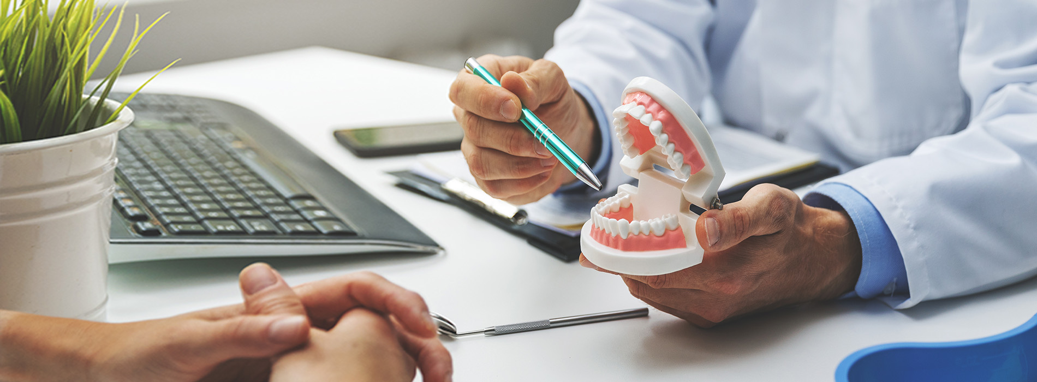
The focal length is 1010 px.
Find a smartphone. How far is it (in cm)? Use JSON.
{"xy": [401, 139], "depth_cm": 96.7}
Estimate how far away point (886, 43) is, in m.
0.84
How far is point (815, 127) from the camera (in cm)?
92.7
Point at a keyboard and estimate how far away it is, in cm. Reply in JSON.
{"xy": [237, 190], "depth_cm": 71.5}
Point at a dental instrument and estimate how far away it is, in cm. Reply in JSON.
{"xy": [537, 324], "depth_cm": 58.8}
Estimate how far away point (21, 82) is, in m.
0.50
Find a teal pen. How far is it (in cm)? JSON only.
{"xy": [544, 134], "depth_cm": 63.3}
